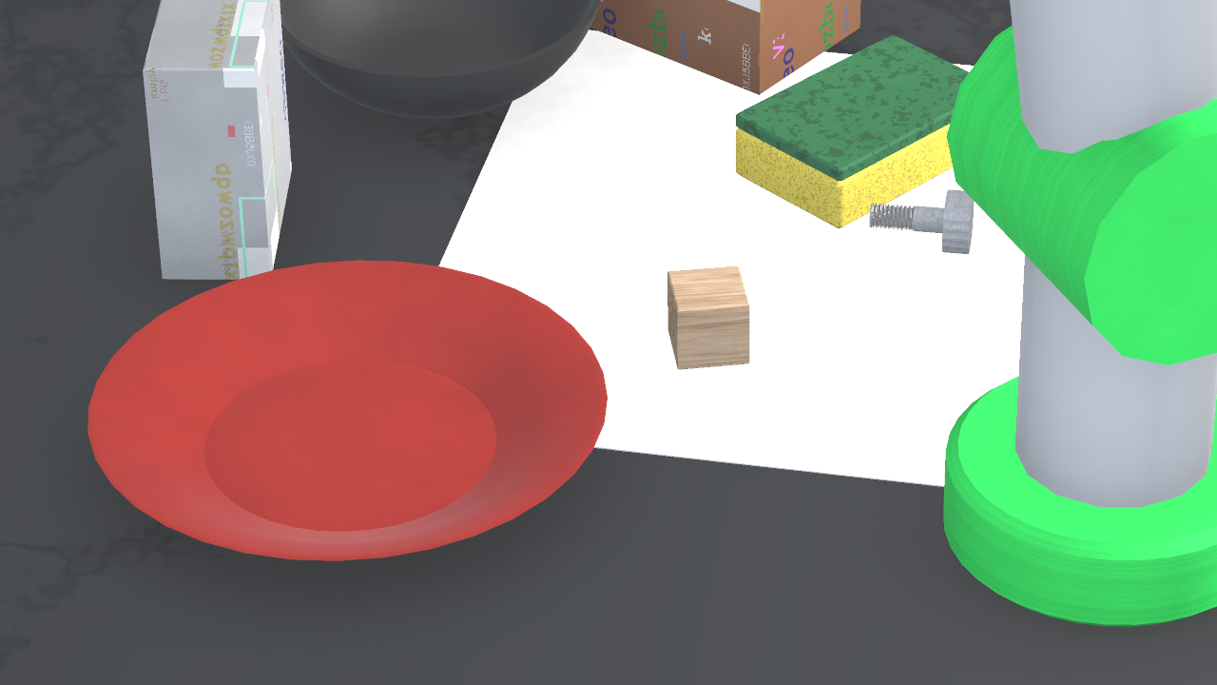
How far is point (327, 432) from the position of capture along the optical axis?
1442 millimetres

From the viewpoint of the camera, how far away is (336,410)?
1453 millimetres

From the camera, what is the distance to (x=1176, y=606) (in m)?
1.343

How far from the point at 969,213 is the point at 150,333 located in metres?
0.312

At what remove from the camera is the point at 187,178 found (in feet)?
4.943

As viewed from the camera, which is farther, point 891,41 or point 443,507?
point 891,41

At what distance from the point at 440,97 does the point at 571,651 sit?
0.318 metres

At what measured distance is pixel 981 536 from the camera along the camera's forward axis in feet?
4.441

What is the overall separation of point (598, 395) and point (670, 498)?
0.151 feet

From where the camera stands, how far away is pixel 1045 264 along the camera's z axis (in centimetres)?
129.2

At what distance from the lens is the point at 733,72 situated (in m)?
1.641

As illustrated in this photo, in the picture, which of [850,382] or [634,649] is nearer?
[634,649]

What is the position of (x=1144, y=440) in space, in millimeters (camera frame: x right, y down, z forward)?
(177, 32, 1330)

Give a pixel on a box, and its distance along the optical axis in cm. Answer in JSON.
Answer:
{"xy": [218, 136], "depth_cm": 149.6}

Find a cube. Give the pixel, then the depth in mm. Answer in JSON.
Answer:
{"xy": [708, 317], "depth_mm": 1466}

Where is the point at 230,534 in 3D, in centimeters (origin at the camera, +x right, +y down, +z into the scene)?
(-12.9, 6.5, 137.2)

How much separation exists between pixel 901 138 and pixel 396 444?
0.252 m

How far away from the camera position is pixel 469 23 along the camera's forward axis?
167.9cm

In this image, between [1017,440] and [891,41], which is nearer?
[1017,440]
